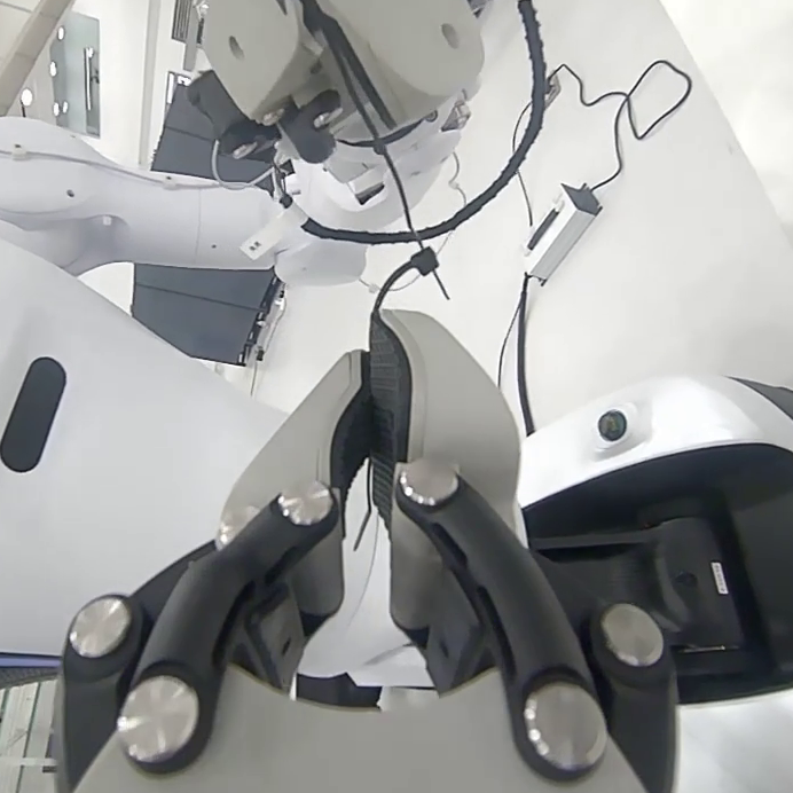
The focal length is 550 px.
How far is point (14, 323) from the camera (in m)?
0.31
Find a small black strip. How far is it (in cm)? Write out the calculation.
Location: (30, 423)
Edges: (14, 470), (51, 359)
Size in pixels = √((51 − 14)² + (470 − 359)²) = 117 px
Physical size ≈ 6.8 cm
Distance from the camera = focal length × physical size ÷ size in pixels = 550 × 6.8 ÷ 117 = 32.0 cm
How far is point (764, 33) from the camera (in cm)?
36.5
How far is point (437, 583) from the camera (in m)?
0.08
